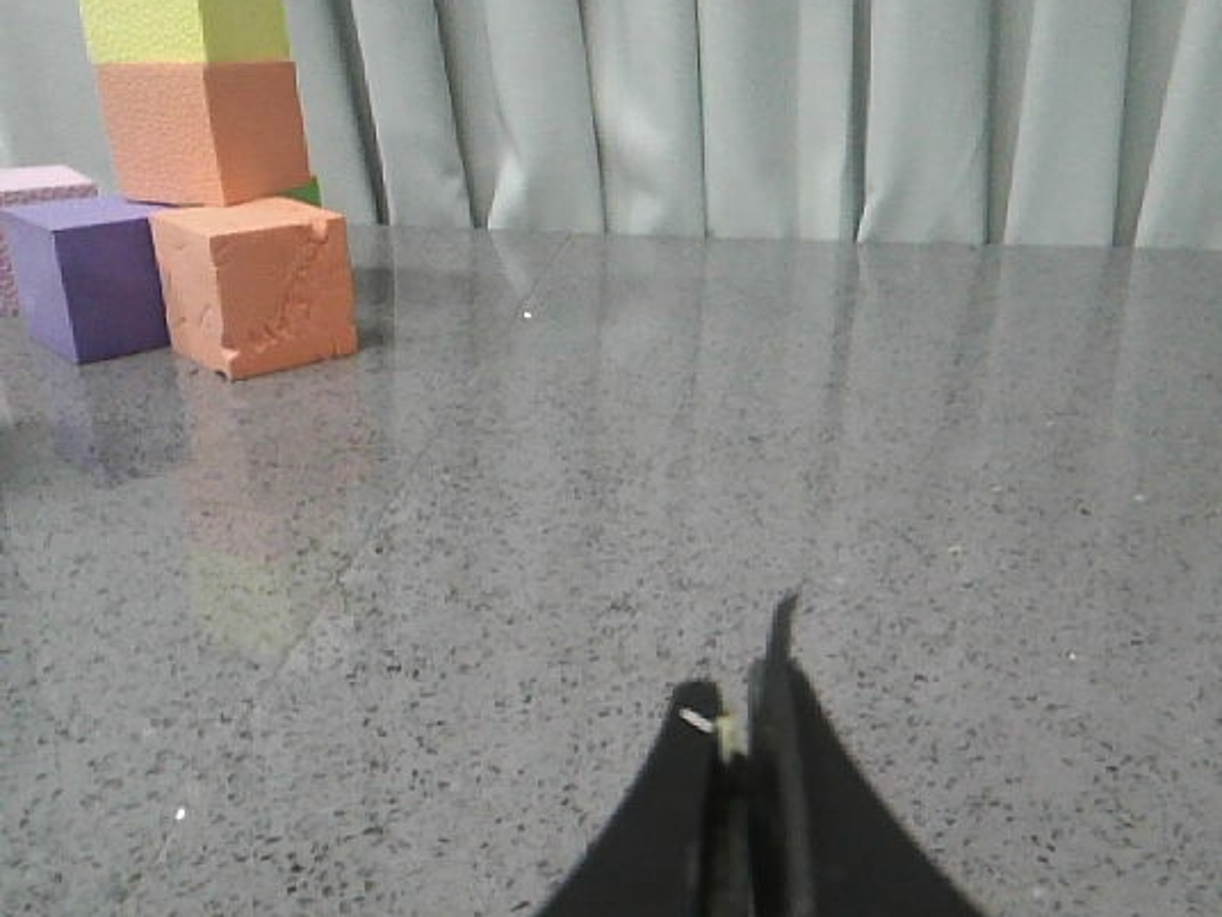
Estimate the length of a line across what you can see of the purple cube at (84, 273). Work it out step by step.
True size: about 7.4 cm
Edges: (78, 199), (92, 360)
Size in pixels = sqrt((92 - 78)^2 + (360 - 199)^2) = 162 px
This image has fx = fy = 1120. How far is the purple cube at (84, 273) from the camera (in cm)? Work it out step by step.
Depth = focal length * true size / size in pixels = 1120 * 7.4 / 162 = 51.2 cm
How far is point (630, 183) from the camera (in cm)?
76.2
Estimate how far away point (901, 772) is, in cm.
25.9
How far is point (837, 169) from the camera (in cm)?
74.6
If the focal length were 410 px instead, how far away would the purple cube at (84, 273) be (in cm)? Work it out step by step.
Depth = focal length * true size / size in pixels = 410 * 7.4 / 162 = 18.7 cm
